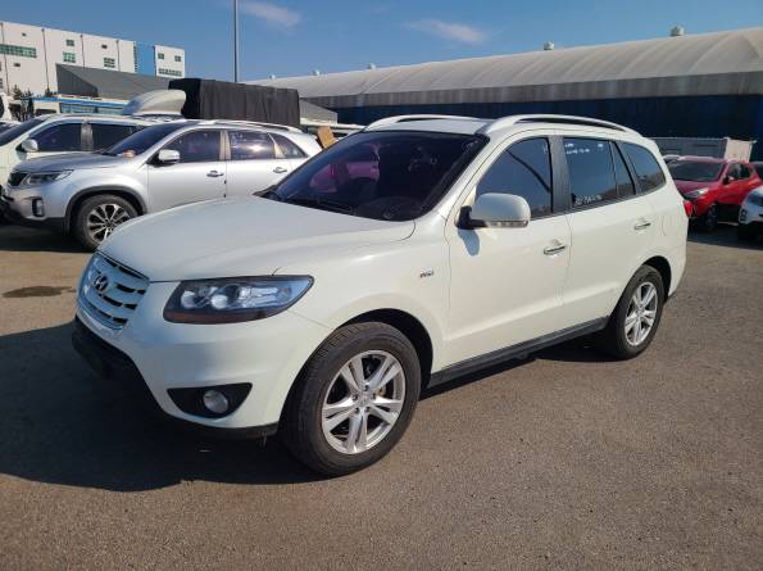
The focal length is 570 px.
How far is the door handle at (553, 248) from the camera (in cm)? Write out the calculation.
Edge pixels: (543, 253), (566, 245)
True size ~ 14.5 cm
Apparent size = sqrt((566 - 543)**2 + (253 - 245)**2) = 24 px
Distance = focal length * true size / apparent size = 570 * 14.5 / 24 = 344.4 cm
